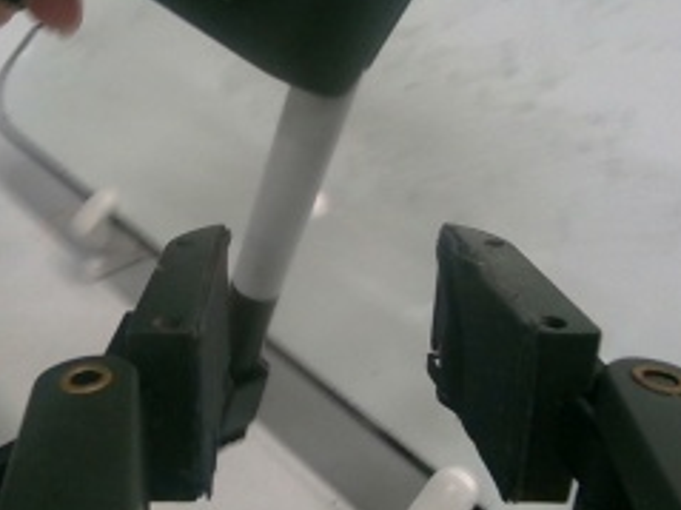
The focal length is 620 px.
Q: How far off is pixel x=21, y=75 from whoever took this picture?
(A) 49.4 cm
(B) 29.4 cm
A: (B) 29.4 cm
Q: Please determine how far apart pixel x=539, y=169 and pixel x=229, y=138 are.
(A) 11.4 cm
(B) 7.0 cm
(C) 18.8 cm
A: (A) 11.4 cm
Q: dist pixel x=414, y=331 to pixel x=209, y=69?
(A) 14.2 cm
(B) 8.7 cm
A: (A) 14.2 cm
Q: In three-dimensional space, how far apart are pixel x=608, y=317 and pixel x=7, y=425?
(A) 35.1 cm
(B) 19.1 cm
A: (B) 19.1 cm
